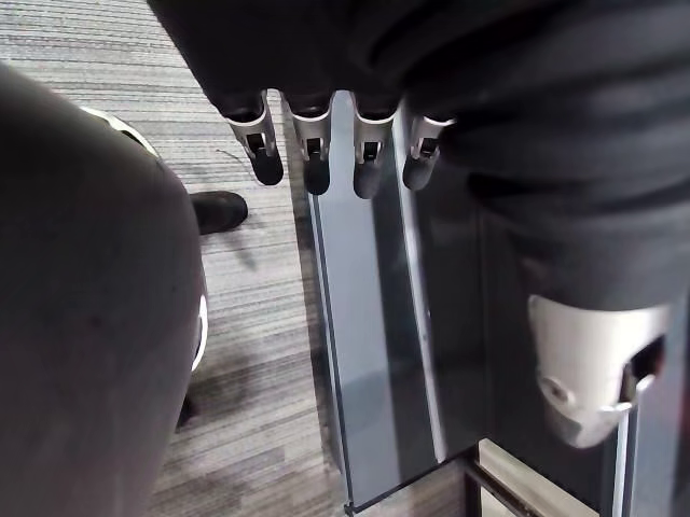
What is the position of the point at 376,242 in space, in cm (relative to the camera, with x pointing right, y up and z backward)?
(3.7, 4.3, -55.2)

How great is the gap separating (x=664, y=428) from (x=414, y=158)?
296 millimetres

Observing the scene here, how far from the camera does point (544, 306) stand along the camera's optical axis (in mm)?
88

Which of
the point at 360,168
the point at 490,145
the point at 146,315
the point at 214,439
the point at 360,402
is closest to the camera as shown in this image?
the point at 490,145

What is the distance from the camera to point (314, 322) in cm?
66.3

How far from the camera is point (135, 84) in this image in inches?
20.75

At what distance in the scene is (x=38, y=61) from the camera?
1.561ft

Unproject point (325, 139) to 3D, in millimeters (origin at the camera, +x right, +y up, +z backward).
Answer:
(-12, 54, -137)

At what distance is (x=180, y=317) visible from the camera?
0.495 ft

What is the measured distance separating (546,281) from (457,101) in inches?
1.90

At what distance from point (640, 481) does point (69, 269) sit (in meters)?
0.372

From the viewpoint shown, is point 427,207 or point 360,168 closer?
point 360,168

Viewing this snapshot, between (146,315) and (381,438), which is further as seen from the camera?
(381,438)

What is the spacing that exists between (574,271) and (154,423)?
156mm

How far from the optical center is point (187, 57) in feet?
0.249

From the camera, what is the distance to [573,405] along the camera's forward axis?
10.6 cm

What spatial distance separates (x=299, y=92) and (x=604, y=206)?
7.3cm

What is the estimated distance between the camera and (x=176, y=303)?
0.148 m

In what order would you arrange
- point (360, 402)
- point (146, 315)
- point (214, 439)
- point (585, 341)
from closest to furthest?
1. point (585, 341)
2. point (146, 315)
3. point (360, 402)
4. point (214, 439)

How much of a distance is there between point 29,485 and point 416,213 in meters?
0.557

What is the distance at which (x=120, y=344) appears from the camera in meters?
0.111

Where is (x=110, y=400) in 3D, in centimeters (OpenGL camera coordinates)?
(-7.9, -4.3, -10.6)

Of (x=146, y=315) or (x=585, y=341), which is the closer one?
(x=585, y=341)
